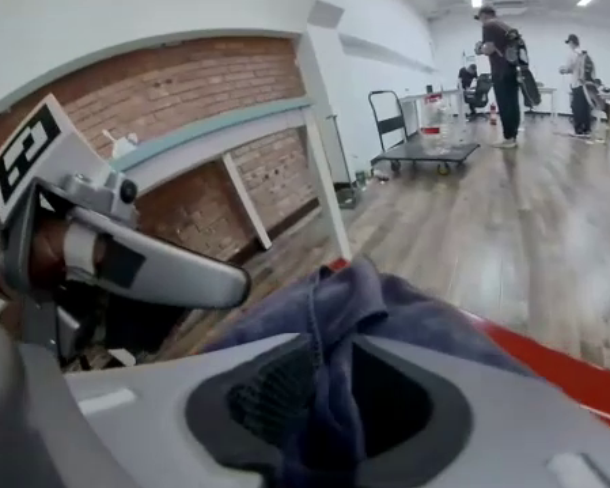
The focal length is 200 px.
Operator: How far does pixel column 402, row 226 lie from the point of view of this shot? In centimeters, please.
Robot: approx. 113.3 centimeters
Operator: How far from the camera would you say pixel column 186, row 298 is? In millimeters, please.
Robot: approx. 101 millimeters
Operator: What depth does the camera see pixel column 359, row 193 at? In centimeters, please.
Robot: approx. 175.3 centimeters
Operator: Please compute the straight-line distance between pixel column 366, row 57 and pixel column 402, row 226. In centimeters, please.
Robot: approx. 244.0 centimeters
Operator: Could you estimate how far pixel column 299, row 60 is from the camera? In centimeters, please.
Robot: approx. 136.0 centimeters
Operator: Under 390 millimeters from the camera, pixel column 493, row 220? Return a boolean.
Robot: false
